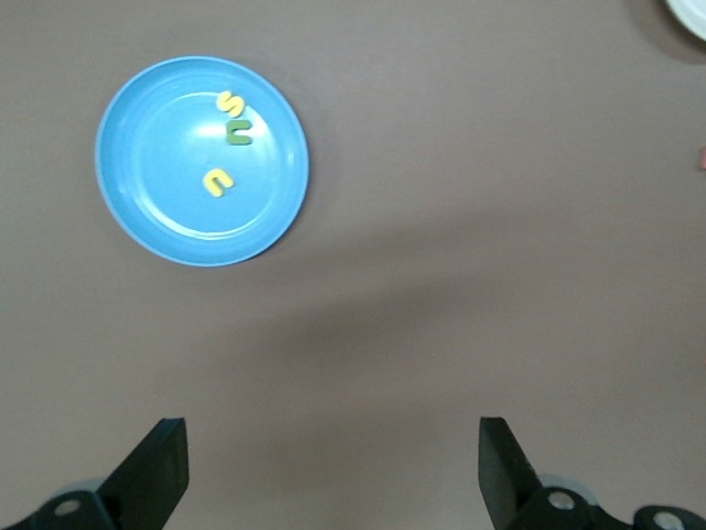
### Estimate how far the blue plate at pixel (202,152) sits to the left or right of the gripper tips. [mm]
Left by 151mm.

### fingertips to the blue plate, forward component along the tool axis only, in mm?
331mm.

